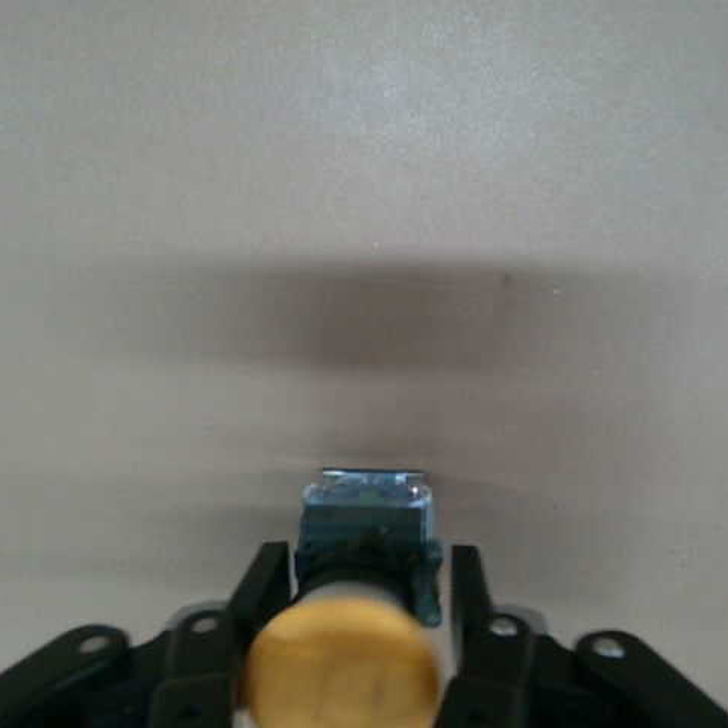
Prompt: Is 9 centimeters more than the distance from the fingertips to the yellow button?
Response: yes

